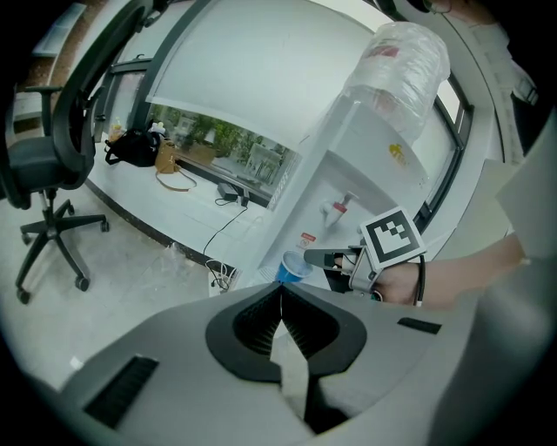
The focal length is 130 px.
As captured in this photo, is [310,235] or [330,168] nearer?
[330,168]

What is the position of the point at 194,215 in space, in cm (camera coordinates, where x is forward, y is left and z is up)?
(55.6, 40.0, 2.7)

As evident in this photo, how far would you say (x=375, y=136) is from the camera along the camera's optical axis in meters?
0.167

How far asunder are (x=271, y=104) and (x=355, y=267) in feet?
2.981

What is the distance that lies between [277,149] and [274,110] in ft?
0.811

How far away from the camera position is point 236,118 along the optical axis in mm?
671

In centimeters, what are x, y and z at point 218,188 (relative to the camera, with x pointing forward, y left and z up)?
(70.2, 34.7, 18.8)

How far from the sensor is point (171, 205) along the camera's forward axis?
53.2 centimetres

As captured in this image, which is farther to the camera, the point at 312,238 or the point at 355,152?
the point at 312,238

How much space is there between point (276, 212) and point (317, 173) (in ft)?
0.343

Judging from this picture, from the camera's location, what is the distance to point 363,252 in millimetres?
148

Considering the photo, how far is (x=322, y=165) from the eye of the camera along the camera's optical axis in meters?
0.221

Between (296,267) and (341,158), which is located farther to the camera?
(296,267)

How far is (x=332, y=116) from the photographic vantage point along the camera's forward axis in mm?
162

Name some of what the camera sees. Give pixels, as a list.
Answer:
- large clear bottle (400, 61)
- office chair (51, 156)

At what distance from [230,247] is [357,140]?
644 millimetres

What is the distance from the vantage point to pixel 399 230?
0.124 m

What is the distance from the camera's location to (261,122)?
68.6cm
